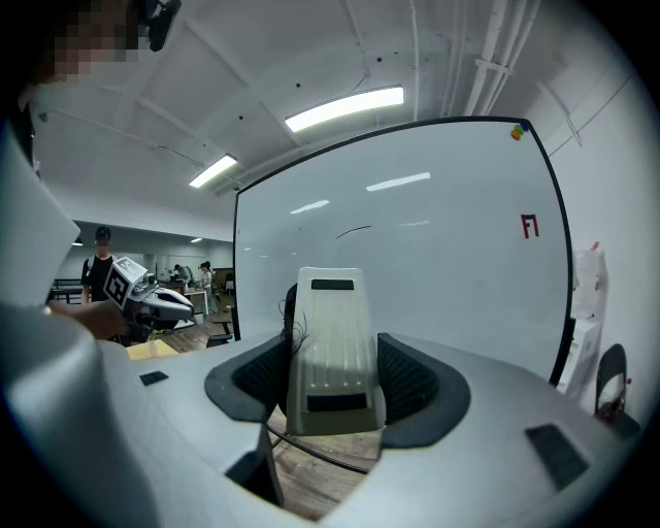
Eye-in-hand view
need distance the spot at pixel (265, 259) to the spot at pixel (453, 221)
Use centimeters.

61.1

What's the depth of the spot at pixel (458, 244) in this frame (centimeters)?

29.7

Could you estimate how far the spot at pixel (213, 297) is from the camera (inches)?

162.0

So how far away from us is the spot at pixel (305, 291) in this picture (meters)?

0.102

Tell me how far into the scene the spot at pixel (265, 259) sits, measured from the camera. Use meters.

0.578

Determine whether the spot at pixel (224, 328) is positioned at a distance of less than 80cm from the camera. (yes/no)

No

